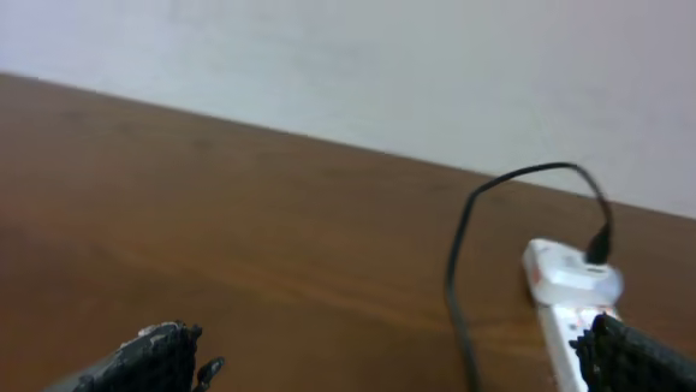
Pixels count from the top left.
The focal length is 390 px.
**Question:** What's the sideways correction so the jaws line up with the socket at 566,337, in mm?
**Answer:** right: 147

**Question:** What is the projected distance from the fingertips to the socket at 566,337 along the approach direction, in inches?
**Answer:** 6.7

